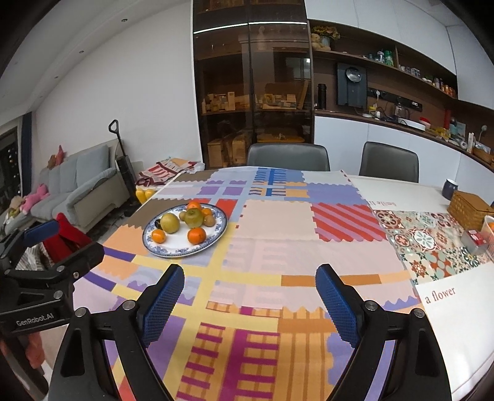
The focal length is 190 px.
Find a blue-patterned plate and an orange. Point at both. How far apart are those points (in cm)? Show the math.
Blue-patterned plate: pixel (177, 245), depth ≈ 39.9 cm
Orange: pixel (196, 236), depth ≈ 38.4 cm
Difference in the image plane ≈ 5.6 cm
Depth difference = 39.9 - 38.4 = 1.5 cm
Distance = sqrt(difference in the image plane^2 + depth difference^2) = sqrt(5.6^2 + 1.5^2) = 5.8 cm
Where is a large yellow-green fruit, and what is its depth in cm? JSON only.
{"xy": [193, 217], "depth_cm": 43.0}
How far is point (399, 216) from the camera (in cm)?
45.4
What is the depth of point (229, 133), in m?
1.427
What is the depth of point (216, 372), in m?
0.180
